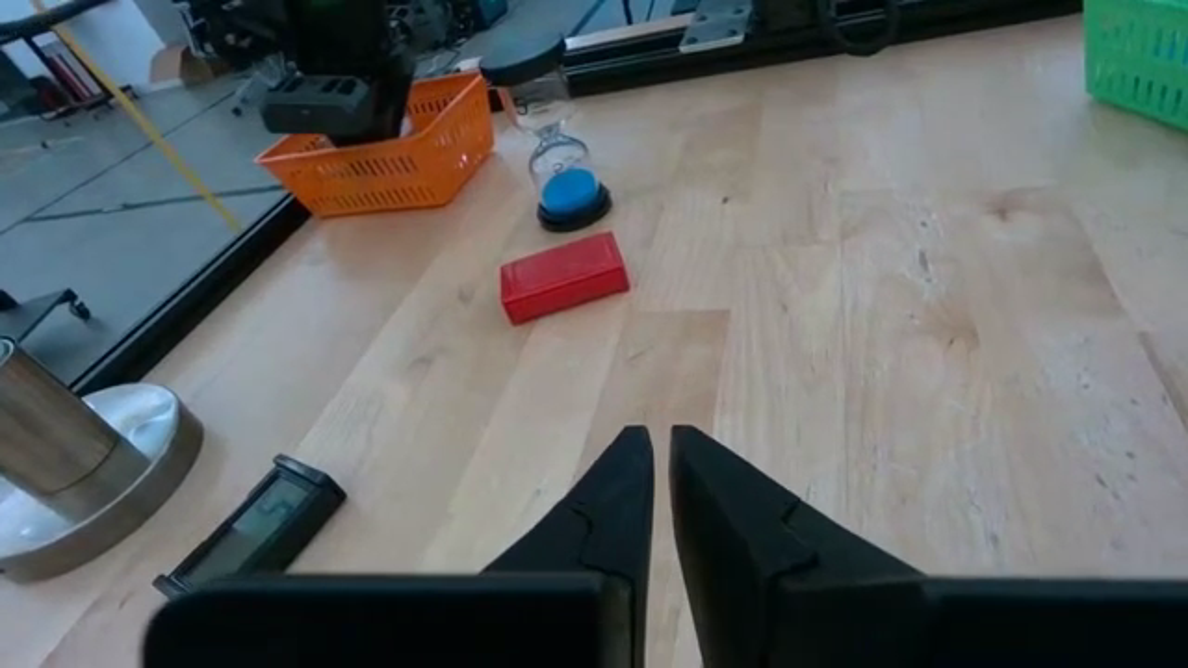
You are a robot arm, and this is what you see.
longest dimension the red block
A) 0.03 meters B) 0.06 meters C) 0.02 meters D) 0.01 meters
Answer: B
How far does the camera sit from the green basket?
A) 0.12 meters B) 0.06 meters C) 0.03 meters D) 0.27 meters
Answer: D
